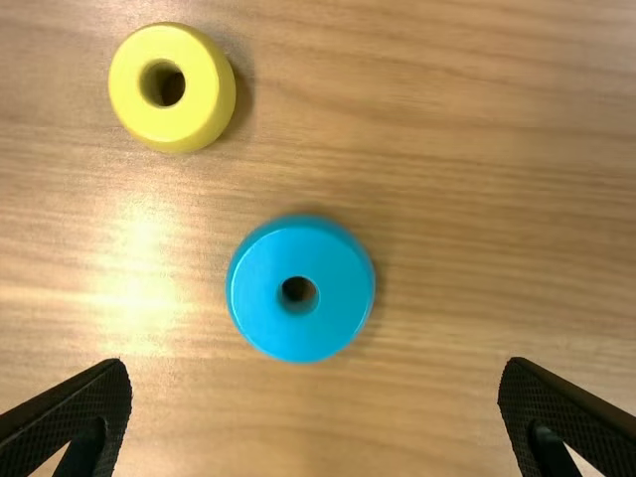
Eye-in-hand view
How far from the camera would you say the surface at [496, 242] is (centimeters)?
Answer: 17.2 cm
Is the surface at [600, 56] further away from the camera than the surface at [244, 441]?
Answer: no
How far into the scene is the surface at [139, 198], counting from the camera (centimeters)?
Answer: 17.2 cm
